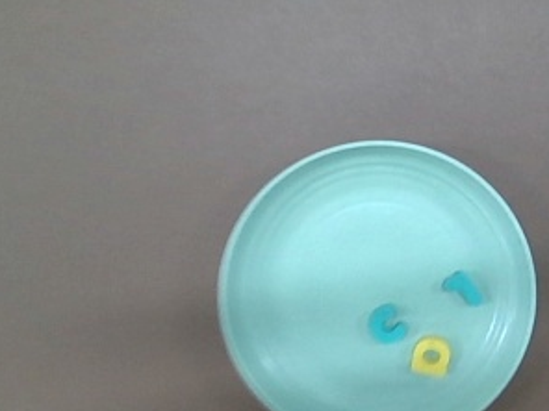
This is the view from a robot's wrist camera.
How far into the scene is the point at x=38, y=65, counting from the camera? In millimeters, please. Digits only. 488
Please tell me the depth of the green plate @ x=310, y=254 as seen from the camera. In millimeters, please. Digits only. 470
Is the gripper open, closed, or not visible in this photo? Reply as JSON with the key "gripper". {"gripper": "not visible"}
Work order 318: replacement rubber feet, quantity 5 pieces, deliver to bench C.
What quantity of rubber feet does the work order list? The work order lists 5 pieces.
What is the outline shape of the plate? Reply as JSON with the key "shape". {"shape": "round"}
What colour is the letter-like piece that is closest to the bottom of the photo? It is yellow.
